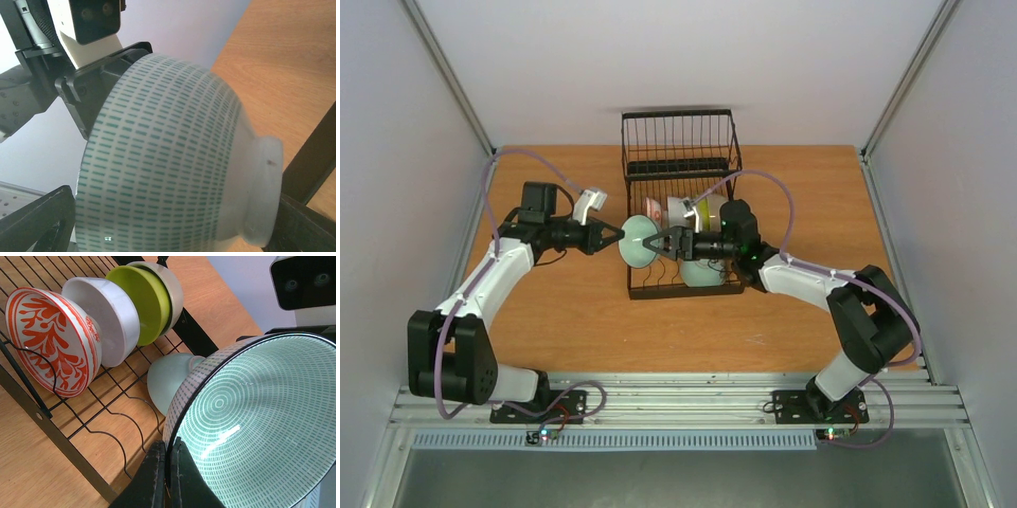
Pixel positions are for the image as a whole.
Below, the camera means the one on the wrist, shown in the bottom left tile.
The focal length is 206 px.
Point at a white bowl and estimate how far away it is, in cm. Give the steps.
Pixel: (113, 319)
Edge pixels: (85, 277), (128, 353)
Apparent size = √((128 - 85)² + (353 - 277)²) = 87 px
Actual size ≈ 9.3 cm
Depth = focal length × actual size / apparent size = 206 × 9.3 / 87 = 22.0 cm
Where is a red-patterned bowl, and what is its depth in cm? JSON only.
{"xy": [50, 342], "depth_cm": 25.2}
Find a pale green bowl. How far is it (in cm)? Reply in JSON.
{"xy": [252, 429], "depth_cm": 15.0}
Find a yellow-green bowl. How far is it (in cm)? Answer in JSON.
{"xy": [141, 302], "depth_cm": 28.1}
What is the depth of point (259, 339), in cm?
8.6
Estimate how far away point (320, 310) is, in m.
0.149
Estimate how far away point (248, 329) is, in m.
0.640
